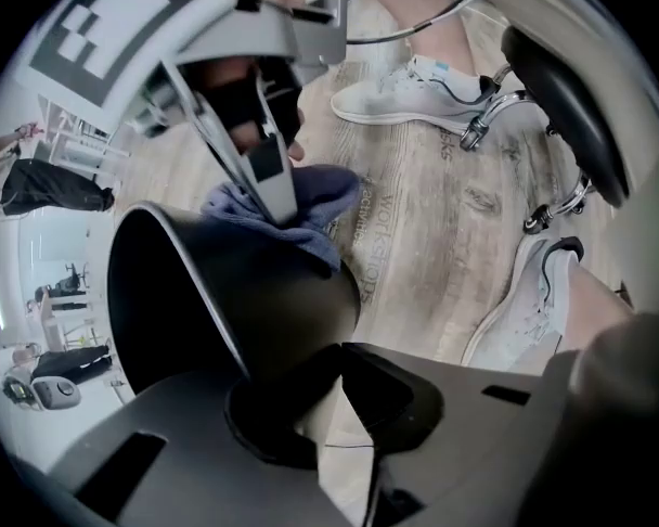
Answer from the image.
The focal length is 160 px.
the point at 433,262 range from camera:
0.248 metres
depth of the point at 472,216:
0.228 metres
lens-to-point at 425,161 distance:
0.244 metres
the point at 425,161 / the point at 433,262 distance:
0.186 metres
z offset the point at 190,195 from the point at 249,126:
0.313 metres
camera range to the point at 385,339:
0.268 metres
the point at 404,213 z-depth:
0.257 metres
